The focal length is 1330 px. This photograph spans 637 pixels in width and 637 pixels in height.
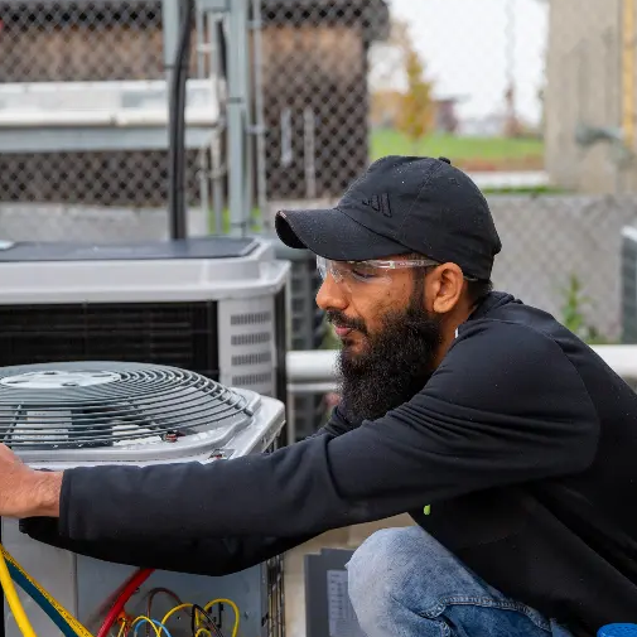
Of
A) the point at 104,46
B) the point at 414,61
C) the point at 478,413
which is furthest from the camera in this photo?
the point at 104,46

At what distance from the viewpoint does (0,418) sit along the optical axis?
2.28m

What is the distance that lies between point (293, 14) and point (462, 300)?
13.5 m

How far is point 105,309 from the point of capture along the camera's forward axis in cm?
347

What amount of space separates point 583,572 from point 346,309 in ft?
1.93

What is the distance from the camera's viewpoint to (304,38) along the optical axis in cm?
1527

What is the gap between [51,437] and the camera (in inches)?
87.6

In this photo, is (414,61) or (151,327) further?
(414,61)

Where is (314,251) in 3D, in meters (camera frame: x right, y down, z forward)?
(-0.01, -0.11, 2.27)

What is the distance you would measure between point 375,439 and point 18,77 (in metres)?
13.8

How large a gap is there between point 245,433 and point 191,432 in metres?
0.14

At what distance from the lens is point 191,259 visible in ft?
11.5

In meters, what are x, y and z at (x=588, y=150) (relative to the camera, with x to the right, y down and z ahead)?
(3.31, -2.05, 16.28)

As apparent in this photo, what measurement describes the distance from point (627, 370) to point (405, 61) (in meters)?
9.22

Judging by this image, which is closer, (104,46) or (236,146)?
(236,146)

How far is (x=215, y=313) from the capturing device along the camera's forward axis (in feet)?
11.4

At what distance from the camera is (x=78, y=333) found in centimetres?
348

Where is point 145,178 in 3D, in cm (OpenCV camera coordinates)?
(-183, -149, 1412)

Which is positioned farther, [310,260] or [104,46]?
[104,46]

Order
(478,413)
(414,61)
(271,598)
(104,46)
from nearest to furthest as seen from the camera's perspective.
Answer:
1. (478,413)
2. (271,598)
3. (414,61)
4. (104,46)

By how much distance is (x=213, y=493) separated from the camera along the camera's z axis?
79.8 inches

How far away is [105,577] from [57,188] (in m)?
13.5

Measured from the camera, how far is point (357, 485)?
2033 mm
